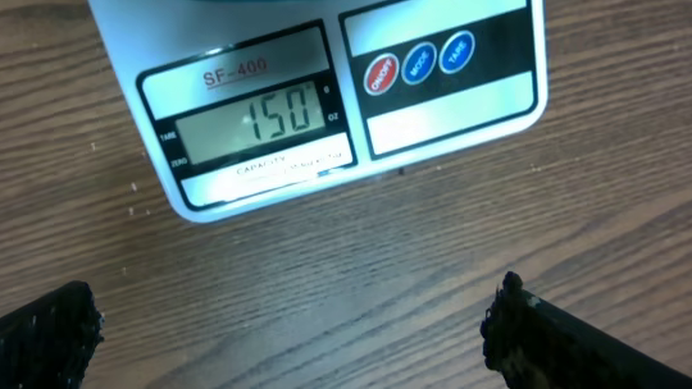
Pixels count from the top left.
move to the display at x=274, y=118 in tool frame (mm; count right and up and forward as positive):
-9, +18, +74
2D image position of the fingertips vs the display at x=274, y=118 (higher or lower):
lower
